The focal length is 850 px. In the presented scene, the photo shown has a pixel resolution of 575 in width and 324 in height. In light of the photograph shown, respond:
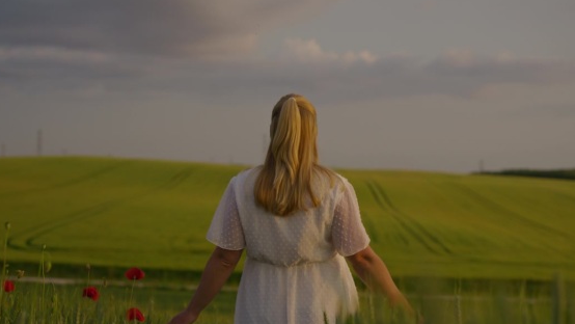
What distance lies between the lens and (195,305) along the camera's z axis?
472 cm

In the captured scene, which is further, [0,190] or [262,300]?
[0,190]

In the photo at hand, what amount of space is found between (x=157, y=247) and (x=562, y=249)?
14067mm

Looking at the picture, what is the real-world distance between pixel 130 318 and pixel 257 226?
1190mm

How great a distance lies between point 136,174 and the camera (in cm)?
5097

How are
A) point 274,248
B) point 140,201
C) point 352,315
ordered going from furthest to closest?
point 140,201 > point 274,248 > point 352,315

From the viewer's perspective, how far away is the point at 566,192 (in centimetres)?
4536

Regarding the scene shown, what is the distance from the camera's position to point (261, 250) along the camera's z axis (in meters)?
4.45

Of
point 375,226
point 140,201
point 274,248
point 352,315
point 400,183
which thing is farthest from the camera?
point 400,183

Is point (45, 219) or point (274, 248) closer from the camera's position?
point (274, 248)

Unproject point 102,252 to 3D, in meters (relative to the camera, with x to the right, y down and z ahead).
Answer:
(-5.63, 2.76, 25.81)

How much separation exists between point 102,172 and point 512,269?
32705mm

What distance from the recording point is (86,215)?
1299 inches

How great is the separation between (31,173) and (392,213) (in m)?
25.7

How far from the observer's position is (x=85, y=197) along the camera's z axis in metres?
38.4

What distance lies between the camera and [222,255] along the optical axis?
4.66 m

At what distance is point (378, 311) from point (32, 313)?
2.66m

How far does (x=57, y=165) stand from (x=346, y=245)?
54.0 meters

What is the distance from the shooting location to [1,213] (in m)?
33.6

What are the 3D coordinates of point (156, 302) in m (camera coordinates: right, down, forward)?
(-2.62, 2.81, 16.94)

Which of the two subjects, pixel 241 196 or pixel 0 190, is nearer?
pixel 241 196

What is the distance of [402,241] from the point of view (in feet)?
93.6

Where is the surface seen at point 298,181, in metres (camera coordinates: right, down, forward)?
(0.06, 0.10, 4.29)
